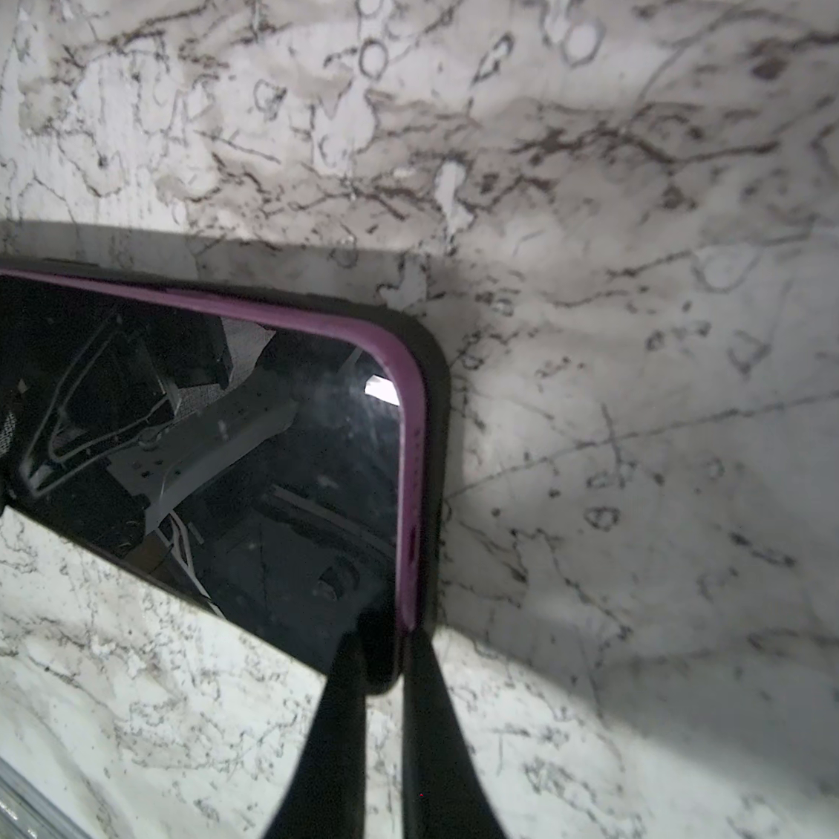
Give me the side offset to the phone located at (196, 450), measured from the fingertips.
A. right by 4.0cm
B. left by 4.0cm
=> B. left by 4.0cm
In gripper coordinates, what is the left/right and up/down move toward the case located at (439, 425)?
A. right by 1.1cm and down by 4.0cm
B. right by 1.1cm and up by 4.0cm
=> B. right by 1.1cm and up by 4.0cm
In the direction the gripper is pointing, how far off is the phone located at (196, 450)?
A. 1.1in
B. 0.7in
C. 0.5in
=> A. 1.1in
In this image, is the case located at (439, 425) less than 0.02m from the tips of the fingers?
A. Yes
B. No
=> B. No
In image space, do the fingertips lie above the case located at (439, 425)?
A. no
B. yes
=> A. no
